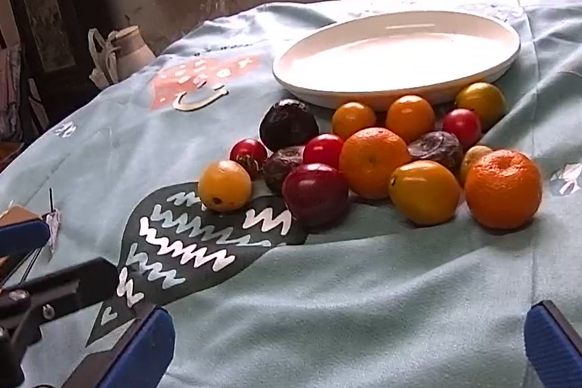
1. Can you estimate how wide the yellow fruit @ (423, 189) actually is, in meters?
About 0.042 meters
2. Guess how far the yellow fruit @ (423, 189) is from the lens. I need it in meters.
About 0.240 meters
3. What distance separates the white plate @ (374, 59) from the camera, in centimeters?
About 46.4 centimeters
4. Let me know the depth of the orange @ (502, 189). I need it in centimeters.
About 22.2 centimeters
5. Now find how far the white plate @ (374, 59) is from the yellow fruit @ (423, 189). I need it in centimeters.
About 26.8 centimeters
